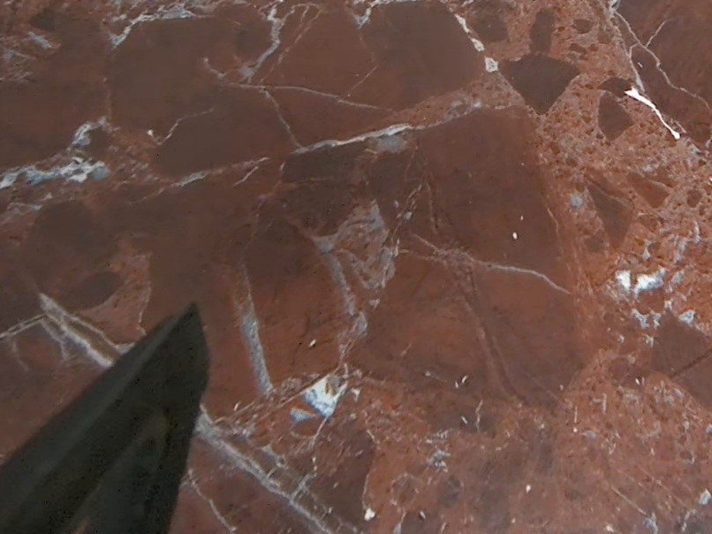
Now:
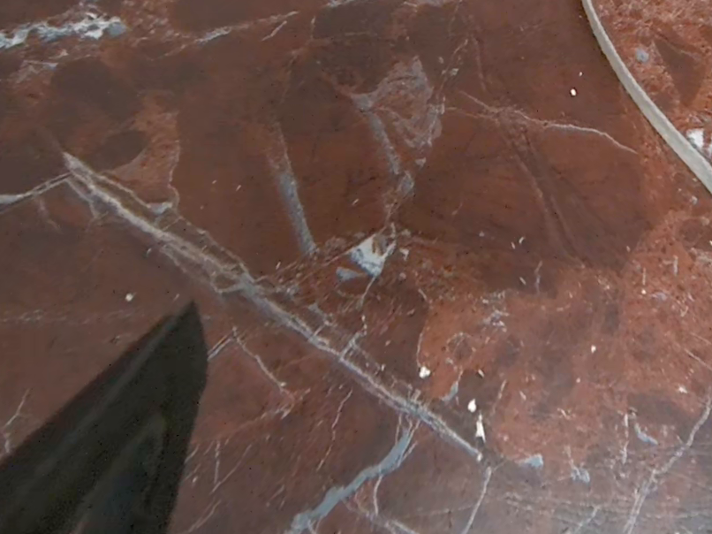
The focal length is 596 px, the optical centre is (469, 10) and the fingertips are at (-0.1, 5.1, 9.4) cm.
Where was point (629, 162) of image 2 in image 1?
[563, 302]
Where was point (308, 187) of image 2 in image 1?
[269, 328]
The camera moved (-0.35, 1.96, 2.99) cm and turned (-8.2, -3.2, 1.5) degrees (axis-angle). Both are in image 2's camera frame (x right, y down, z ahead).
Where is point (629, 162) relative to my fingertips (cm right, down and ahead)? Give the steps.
In image 1: (563, 302)
Lens distortion: small, but non-square pixels can throw off triangulation
Estimated depth: about 19.0 cm
Right of the camera: about 5.1 cm
Down from the camera: about 4.5 cm
From the fingertips = (right, down, depth) - fingertips = (5.1, 4.5, 19.0) - (-0.1, 5.1, 9.4) = (5.2, -0.6, 9.6) cm
Would closing now pinch that exact spot? no
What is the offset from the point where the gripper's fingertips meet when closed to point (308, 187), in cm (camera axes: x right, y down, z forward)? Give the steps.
In image 1: (269, 328)
Lens distortion: small, but non-square pixels can throw off triangulation
Estimated depth: about 17.7 cm
Right of the camera: about -4.8 cm
Down from the camera: about 4.9 cm
From the fingertips = (right, down, depth) - fingertips = (-4.8, 4.9, 17.7) - (-0.1, 5.1, 9.4) = (-4.7, -0.2, 8.3) cm
Would closing now pinch that exact spot? no
